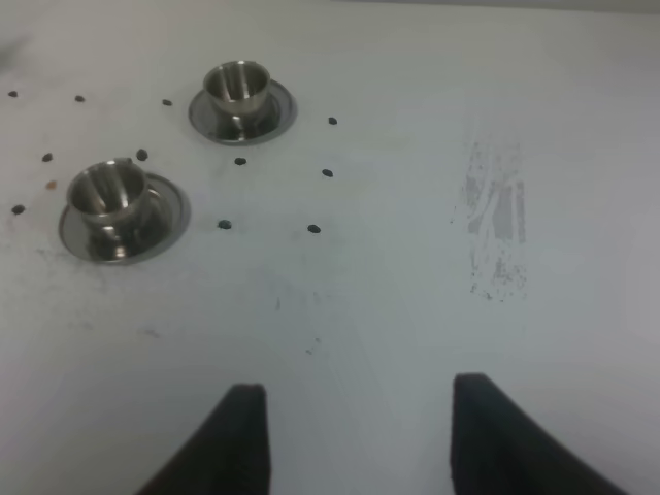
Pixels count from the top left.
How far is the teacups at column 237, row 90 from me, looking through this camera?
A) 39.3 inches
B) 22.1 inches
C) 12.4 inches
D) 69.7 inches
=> B
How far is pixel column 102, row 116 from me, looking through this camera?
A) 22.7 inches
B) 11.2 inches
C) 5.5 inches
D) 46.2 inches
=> A
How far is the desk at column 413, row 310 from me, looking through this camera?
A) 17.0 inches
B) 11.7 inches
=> A
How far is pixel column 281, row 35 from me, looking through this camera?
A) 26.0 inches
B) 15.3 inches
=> A
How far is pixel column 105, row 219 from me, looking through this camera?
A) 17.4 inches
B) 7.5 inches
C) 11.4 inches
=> A
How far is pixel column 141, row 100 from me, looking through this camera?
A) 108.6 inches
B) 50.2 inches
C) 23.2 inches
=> C
